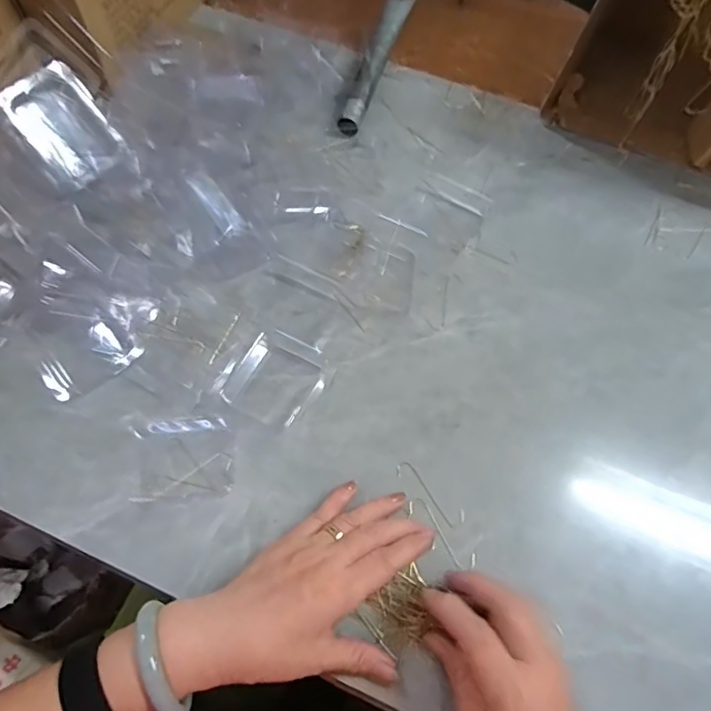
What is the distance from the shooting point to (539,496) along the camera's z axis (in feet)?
1.278

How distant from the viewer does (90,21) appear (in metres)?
0.534

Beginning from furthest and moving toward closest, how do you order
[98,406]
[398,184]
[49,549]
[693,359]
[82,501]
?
[49,549], [398,184], [693,359], [98,406], [82,501]

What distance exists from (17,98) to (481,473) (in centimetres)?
51.6

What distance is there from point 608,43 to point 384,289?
38.8cm

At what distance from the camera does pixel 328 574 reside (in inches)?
12.43

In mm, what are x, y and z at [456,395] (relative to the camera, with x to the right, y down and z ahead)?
(82, 34, 431)

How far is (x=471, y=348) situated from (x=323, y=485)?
174mm

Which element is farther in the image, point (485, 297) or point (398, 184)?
point (398, 184)

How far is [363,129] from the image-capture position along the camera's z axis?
581mm

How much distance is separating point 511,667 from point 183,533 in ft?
0.758

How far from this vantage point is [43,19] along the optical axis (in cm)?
52.5

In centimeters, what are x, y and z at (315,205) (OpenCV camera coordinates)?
(-3.8, -14.1, 51.7)

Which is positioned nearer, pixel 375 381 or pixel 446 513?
pixel 446 513

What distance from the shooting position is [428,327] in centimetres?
46.3

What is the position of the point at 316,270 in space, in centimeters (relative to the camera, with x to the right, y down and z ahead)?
(-3.5, -7.6, 48.8)

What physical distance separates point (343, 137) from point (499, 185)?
0.553 feet

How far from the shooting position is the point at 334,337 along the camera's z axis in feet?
1.490

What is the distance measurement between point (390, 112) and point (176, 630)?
0.536 metres

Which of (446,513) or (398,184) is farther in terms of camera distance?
(398,184)

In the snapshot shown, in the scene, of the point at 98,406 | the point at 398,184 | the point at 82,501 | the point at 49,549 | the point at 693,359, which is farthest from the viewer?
the point at 49,549

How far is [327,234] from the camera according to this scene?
50.7 centimetres

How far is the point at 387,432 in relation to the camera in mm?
411
